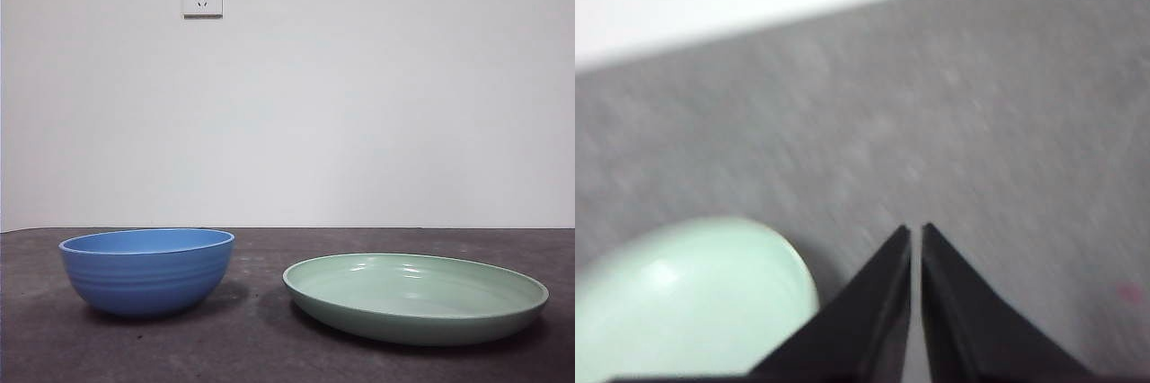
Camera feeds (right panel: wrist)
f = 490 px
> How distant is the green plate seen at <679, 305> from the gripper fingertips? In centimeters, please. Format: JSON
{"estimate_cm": 26.3}
